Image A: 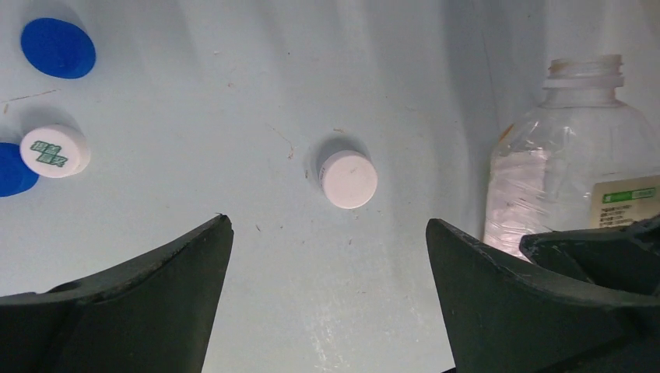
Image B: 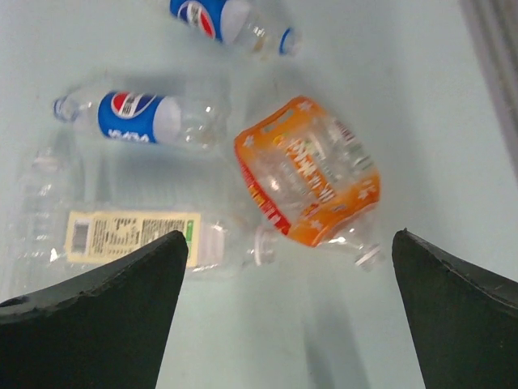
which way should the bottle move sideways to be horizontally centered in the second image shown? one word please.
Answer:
right
